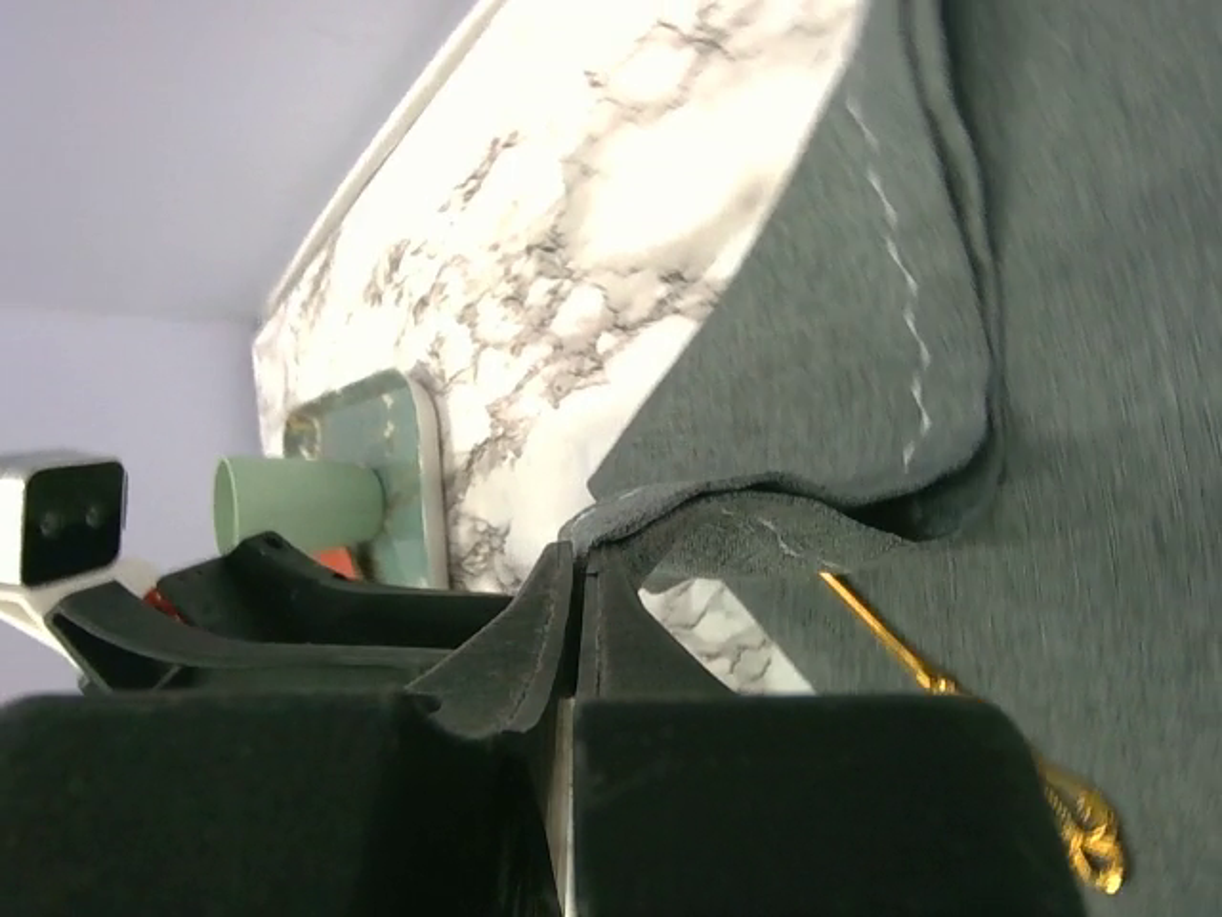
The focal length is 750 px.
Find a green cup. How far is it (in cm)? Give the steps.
Pixel: (325, 505)
Endpoints: (214, 505), (382, 505)
Apparent size = 382 - 214 = 168 px
Real size: about 11.9 cm
Depth = focal length * real size / apparent size = 750 * 11.9 / 168 = 53.1 cm
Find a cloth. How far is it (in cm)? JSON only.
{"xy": [948, 390], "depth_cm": 22.9}
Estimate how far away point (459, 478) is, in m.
0.482
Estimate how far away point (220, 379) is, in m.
0.865
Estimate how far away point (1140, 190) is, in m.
0.189
